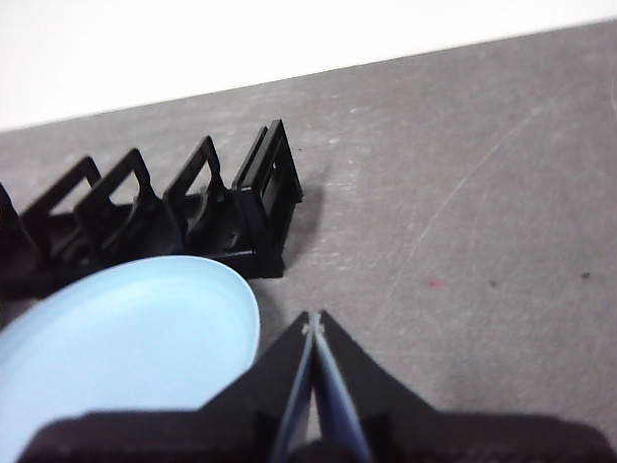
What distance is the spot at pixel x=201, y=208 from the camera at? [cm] 39.6
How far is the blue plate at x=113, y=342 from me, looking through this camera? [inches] 12.7
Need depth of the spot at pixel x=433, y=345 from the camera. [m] 0.257
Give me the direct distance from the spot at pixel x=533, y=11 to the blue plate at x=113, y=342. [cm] 69.2
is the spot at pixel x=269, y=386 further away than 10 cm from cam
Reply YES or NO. NO
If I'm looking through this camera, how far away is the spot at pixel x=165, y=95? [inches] 32.0
